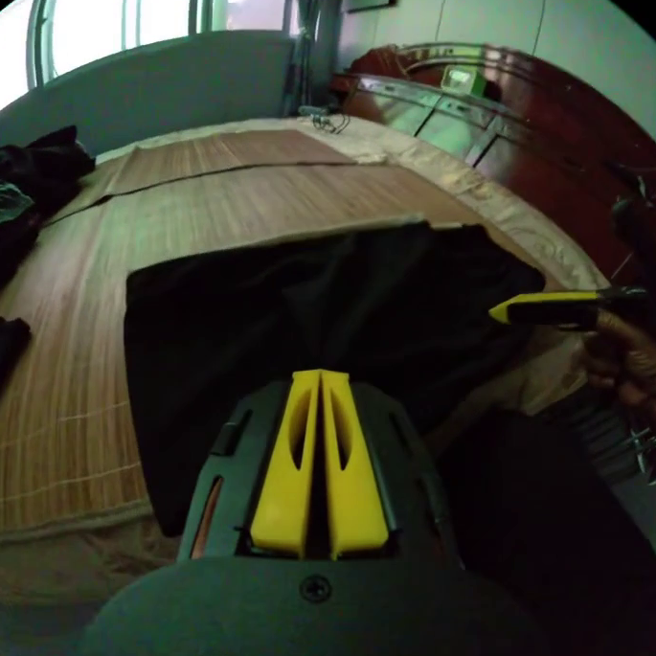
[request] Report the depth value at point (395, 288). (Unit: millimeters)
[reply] 346 mm.
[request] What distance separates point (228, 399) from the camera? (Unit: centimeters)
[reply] 23.1 cm.
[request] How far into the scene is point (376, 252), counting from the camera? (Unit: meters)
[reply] 0.385 m.
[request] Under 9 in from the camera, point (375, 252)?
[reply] No.
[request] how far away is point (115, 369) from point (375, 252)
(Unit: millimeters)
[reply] 368 mm.
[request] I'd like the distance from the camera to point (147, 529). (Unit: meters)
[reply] 0.155 m.
